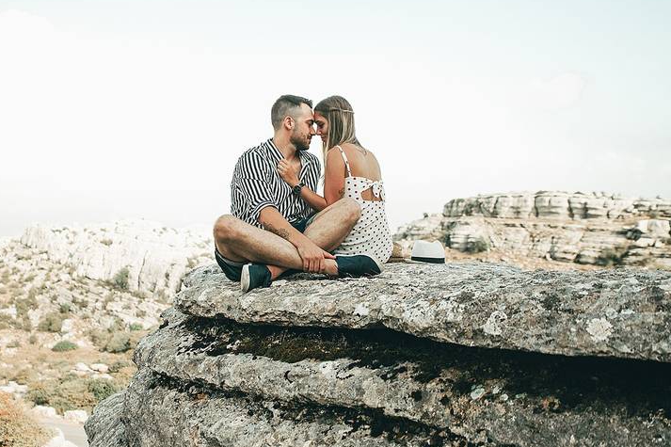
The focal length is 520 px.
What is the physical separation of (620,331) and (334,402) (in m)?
2.23

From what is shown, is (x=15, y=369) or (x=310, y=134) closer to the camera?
(x=310, y=134)

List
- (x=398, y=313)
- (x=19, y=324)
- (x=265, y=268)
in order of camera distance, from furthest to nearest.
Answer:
(x=19, y=324) > (x=265, y=268) > (x=398, y=313)

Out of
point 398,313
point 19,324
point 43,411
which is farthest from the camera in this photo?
point 19,324

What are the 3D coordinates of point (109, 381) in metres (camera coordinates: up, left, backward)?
(-7.37, 10.57, -24.19)

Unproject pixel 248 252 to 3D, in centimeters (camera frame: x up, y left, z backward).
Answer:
(-31, 93, -556)

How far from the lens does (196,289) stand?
6.23 meters

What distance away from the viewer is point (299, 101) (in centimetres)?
619

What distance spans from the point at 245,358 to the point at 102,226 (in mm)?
53125

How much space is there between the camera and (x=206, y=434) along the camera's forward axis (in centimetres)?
483

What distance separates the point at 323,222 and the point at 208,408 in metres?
2.19

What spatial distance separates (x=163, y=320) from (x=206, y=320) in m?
1.54

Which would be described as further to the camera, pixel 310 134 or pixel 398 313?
pixel 310 134

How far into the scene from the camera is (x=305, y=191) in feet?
20.0

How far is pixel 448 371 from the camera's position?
14.0ft

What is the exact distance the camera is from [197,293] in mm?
6110

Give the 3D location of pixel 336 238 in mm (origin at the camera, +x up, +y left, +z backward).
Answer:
(-164, -3, -5781)

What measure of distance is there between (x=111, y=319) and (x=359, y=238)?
33899 mm

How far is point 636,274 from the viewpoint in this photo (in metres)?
4.25

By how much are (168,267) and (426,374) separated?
41.3 m

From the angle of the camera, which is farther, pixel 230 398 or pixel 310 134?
pixel 310 134

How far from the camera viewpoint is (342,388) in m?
4.45

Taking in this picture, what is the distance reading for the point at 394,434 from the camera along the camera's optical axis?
4.18m
